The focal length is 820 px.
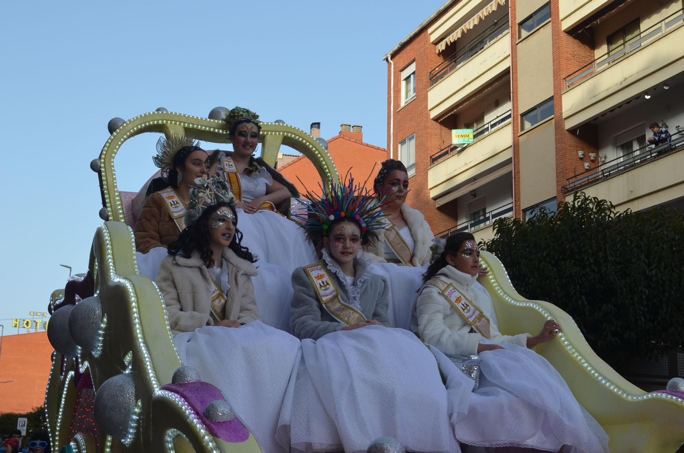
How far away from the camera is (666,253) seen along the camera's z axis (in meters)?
12.4

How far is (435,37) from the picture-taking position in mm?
28875

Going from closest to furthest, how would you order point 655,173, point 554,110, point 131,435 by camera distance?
point 131,435 < point 655,173 < point 554,110

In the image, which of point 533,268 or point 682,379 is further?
point 533,268

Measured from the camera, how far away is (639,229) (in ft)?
41.8

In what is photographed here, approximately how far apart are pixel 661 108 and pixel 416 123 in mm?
11083

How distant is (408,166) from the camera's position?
1191 inches

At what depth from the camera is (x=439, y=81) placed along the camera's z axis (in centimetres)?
2841

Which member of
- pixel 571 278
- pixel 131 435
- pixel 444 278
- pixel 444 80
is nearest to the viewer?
pixel 131 435

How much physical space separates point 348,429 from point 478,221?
74.7 ft

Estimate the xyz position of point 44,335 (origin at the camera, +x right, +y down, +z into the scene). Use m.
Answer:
(-18.43, 6.76, 50.66)

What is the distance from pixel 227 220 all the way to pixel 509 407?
2.17m

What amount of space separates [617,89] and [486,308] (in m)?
16.2

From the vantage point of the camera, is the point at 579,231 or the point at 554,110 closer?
the point at 579,231

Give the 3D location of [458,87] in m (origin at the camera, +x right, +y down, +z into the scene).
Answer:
(3.91, -4.68, 27.42)

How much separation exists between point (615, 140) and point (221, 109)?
16.5 meters

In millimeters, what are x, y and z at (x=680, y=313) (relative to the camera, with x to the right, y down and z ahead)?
(5060, 1303, 12211)

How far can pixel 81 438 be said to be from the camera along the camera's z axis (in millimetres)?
5176

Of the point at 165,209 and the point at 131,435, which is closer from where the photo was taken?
the point at 131,435

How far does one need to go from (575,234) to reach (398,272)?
25.0 ft

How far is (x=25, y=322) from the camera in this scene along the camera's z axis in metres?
64.1

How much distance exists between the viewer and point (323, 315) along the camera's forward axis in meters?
5.30

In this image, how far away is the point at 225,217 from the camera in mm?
5367
